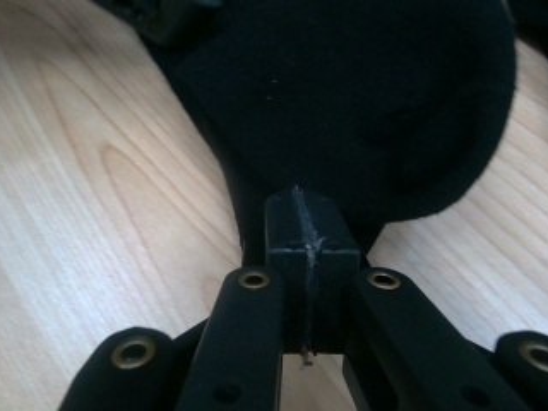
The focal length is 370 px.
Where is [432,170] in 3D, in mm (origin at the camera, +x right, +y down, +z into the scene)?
(43, -10, 102)

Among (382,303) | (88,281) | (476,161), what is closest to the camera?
(382,303)

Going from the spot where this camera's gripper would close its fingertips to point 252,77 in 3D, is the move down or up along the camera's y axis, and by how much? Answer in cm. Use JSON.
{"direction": "up", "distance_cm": 5.0}

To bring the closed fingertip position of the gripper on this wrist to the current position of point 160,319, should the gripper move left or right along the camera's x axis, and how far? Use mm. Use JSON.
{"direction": "left", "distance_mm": 38}

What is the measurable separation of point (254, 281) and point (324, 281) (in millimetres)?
15

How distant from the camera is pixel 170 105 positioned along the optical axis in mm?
133

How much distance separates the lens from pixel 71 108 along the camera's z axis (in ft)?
0.433

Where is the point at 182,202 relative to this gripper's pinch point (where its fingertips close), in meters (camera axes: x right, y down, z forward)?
(-0.034, -0.007, 0.007)

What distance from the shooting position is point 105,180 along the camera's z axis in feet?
0.401

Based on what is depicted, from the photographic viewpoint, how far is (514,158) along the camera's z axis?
0.419 feet

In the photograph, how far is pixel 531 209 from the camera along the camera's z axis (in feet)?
0.398

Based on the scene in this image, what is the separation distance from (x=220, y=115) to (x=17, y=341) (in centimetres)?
9.3

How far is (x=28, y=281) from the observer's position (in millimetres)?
110

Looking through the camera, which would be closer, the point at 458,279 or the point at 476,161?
the point at 476,161

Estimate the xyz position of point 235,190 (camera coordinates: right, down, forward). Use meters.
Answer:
(-0.011, -0.004, 0.109)

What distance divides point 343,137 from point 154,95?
0.241ft

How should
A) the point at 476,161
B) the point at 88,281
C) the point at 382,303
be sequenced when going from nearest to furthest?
the point at 382,303
the point at 476,161
the point at 88,281

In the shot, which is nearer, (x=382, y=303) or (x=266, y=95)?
(x=382, y=303)

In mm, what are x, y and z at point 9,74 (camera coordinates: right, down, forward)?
(-101, -50, 137)

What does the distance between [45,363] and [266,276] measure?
0.249 ft

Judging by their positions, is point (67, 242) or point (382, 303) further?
point (67, 242)

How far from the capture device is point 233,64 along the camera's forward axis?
128 millimetres

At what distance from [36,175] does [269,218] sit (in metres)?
0.087

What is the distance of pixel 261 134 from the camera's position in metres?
0.114

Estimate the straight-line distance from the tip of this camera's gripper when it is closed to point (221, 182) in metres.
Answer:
0.027

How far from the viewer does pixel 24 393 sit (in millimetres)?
100

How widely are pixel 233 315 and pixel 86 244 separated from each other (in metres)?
0.074
